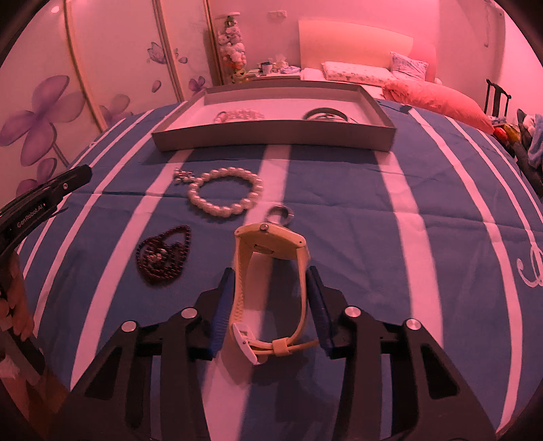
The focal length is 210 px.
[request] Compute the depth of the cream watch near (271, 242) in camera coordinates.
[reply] It's 127 millimetres away.
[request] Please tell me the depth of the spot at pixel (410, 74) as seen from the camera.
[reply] 1303 millimetres.
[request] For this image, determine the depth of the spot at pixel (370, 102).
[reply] The camera is 275 millimetres from the spot at pixel (370, 102).
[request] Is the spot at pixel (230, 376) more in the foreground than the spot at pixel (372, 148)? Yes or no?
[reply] Yes
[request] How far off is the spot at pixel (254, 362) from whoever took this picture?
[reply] About 91 millimetres.
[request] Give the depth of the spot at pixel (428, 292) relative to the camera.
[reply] Around 115 millimetres.
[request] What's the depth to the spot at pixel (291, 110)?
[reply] I'd say 308 millimetres.
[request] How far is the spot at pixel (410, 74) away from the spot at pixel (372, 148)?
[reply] The distance is about 2102 millimetres.
